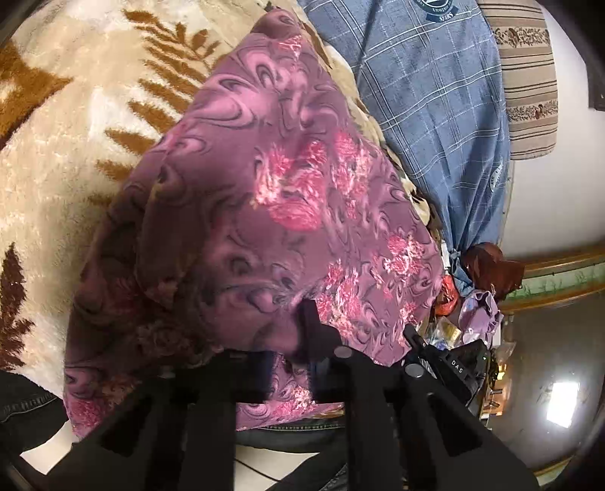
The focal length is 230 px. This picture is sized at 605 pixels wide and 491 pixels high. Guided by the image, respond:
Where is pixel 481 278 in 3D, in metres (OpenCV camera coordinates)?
(0.725, 0.116, 0.669)

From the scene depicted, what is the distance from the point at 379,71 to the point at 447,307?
73.4cm

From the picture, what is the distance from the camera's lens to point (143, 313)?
89mm

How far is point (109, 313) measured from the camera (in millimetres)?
78

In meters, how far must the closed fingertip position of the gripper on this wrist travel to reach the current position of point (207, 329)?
0.056

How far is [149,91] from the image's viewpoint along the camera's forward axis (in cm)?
8.9

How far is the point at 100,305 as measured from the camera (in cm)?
7.5

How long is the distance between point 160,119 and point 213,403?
0.130 metres

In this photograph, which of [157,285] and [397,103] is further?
[397,103]

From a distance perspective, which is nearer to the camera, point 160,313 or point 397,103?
point 160,313

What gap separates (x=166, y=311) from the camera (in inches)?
3.63

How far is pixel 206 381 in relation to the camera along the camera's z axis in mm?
64

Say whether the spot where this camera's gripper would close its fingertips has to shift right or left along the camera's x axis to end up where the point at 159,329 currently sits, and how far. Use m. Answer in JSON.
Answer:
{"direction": "left", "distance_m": 0.061}

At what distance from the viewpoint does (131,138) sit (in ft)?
0.278

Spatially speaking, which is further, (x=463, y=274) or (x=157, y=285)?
(x=463, y=274)

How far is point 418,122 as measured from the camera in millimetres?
384

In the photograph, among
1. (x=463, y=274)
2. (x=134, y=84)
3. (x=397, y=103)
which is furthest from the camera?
(x=463, y=274)

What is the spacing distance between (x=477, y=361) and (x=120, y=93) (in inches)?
17.92

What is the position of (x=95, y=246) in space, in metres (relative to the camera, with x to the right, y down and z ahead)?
(-0.084, -0.001, 0.074)

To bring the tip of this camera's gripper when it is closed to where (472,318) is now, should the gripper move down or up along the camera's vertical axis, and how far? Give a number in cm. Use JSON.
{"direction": "down", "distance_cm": 22.6}

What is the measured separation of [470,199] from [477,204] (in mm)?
64

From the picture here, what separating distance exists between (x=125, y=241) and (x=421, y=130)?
53.2 centimetres

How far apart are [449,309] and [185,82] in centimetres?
88.8

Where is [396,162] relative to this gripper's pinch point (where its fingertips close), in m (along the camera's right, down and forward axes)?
(0.231, -0.222, 0.322)

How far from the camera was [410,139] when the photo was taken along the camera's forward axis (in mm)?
414

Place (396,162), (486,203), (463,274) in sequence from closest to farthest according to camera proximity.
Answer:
(396,162) < (486,203) < (463,274)

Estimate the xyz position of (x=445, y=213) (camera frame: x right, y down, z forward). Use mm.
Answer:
(467, -102, 591)
